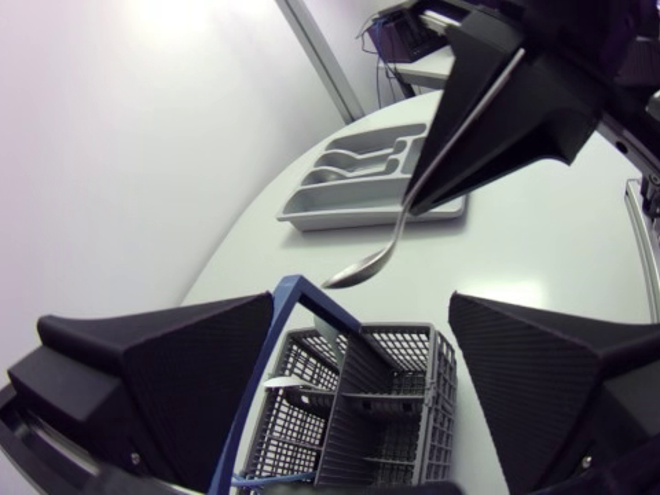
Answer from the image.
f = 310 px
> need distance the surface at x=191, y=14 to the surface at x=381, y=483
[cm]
114 centimetres or so.
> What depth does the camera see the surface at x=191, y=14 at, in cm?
I'd say 69 centimetres.
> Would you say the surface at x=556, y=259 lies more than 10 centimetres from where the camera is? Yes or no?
Yes.
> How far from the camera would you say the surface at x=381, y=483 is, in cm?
Roughly 23 centimetres from the viewpoint.
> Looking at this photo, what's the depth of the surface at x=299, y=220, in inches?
I'd estimate 24 inches.
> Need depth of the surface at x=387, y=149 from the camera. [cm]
The camera is 65 centimetres from the surface at x=387, y=149.
